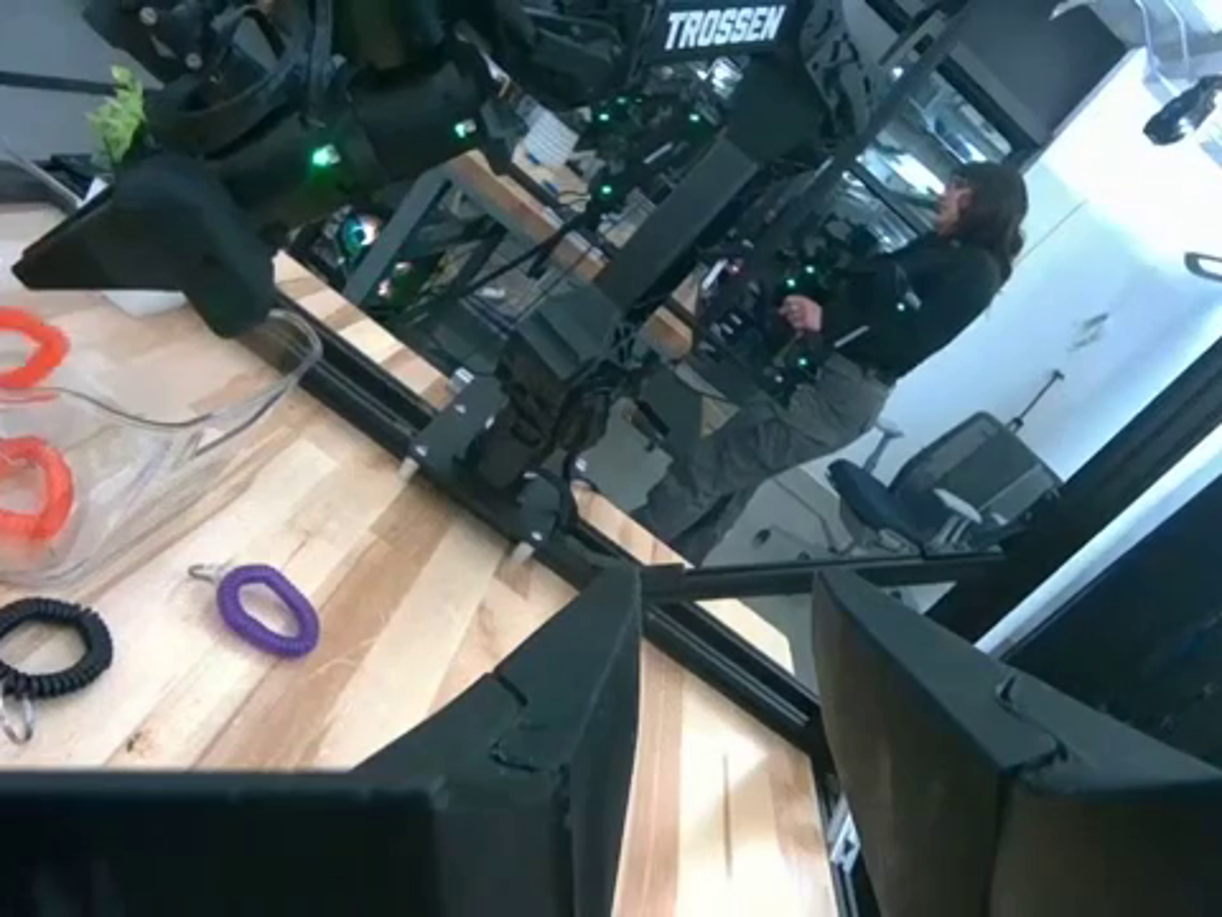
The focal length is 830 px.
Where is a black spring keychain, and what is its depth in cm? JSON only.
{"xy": [21, 612], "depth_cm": 33.6}
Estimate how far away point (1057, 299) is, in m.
3.985
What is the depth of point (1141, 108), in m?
3.814
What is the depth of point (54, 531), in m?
0.381
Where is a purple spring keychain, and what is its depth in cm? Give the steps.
Position in the image: (253, 574)
Opposite edges: (224, 570), (307, 652)
Apparent size = sqrt((307 - 224)**2 + (652 - 570)**2) = 117 px
Physical size ~ 6.1 cm
Depth = focal length * physical size / apparent size = 830 * 6.1 / 117 = 43.3 cm
